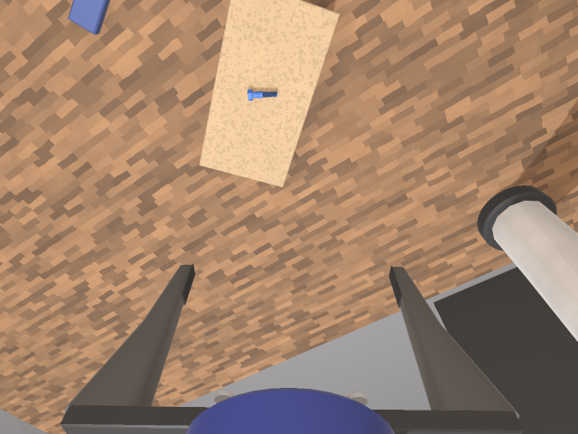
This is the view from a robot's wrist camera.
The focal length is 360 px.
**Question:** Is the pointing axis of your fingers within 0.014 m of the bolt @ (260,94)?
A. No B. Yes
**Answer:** A

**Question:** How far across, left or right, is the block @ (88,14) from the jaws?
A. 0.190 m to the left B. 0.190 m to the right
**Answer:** A

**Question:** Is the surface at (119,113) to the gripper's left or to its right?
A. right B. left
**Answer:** B

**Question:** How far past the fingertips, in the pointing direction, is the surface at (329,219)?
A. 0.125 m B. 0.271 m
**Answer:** B

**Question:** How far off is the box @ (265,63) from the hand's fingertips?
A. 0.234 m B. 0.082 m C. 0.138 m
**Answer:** A

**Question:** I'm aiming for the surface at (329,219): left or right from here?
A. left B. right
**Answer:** B

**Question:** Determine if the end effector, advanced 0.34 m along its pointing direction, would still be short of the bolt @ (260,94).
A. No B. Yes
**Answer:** A

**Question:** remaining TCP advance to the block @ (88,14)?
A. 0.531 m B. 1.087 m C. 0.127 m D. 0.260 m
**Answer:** D

